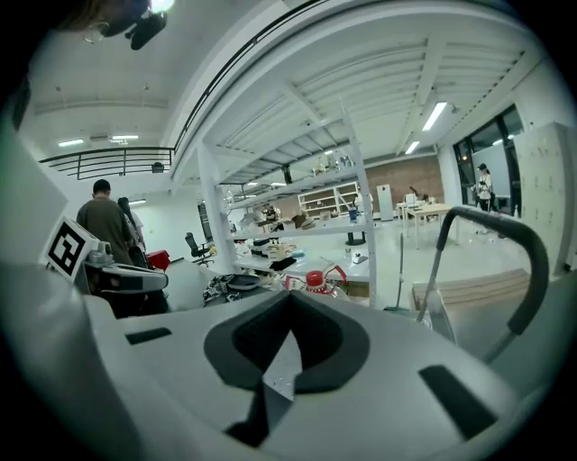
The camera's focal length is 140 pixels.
The camera sees pixel (183, 186) at a depth of 3.6 meters.
Pixel (346, 250) has a depth from the camera of 1.4 meters.
The depth of pixel (200, 248) minus the depth of the jug @ (314, 281) comes out to 4.0 meters.
